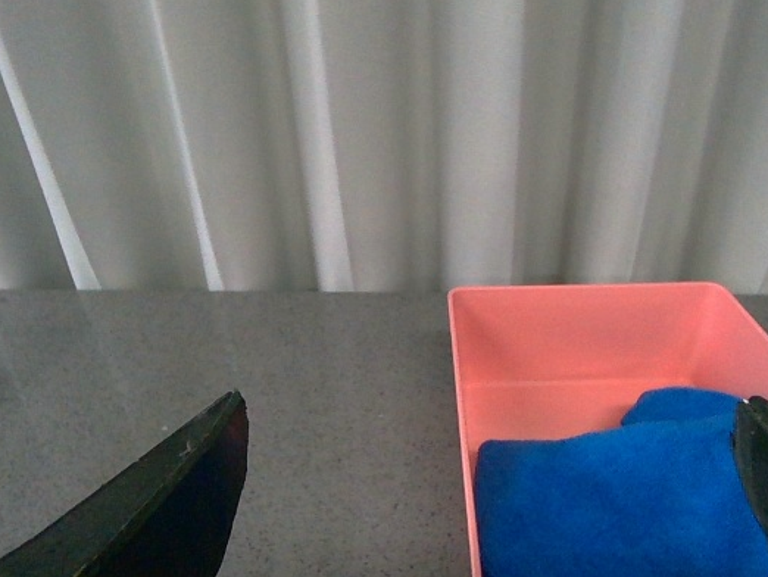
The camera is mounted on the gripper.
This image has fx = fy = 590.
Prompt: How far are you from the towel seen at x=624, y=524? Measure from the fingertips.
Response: 0.306 meters.

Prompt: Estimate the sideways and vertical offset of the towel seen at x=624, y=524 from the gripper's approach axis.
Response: 0.109 meters to the right; 0.238 meters down.

